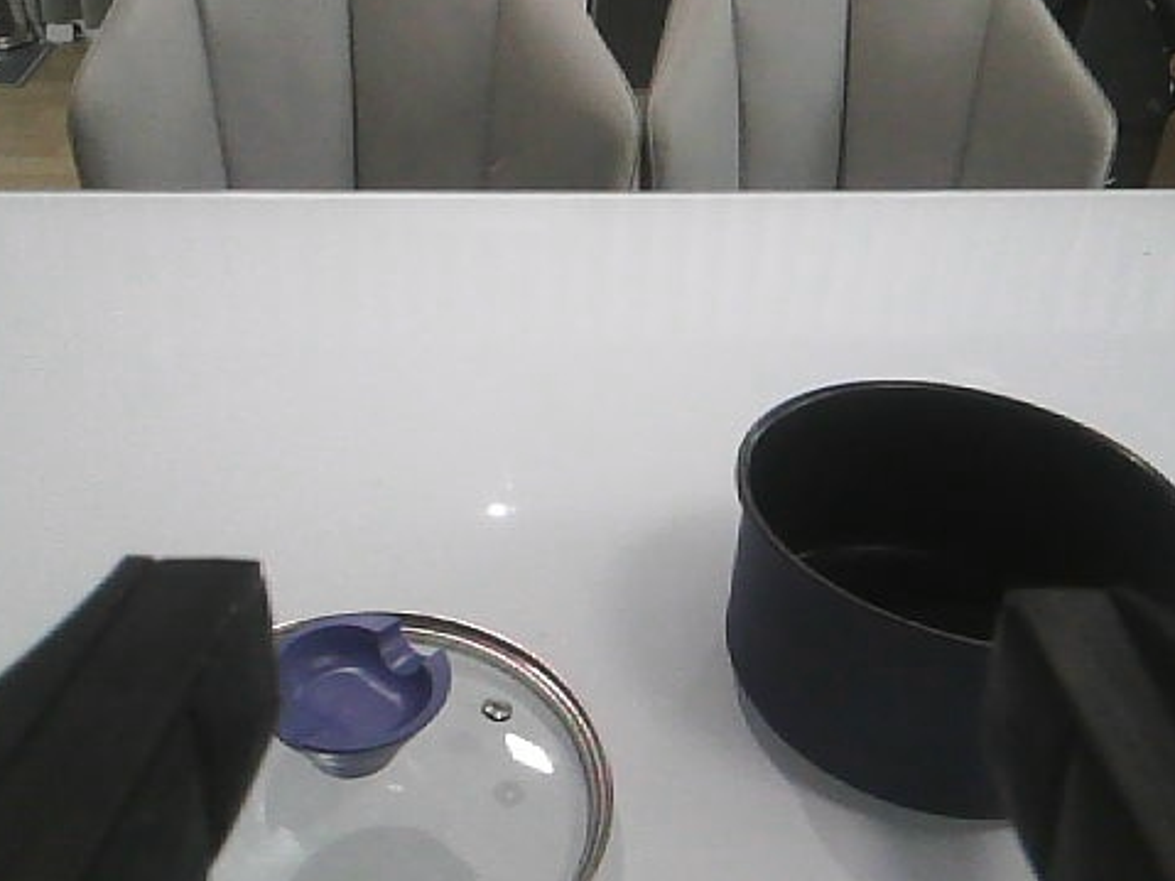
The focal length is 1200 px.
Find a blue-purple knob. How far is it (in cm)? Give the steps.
Location: (359, 690)
Edge pixels: (364, 614), (364, 774)
Span in pixels = 774 - 614 = 160 px
Physical span ≈ 5.4 cm
Depth = focal length · physical span / span in pixels = 1200 · 5.4 / 160 = 40.5 cm
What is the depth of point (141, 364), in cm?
65.3
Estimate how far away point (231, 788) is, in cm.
9.4
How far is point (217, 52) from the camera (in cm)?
106.7
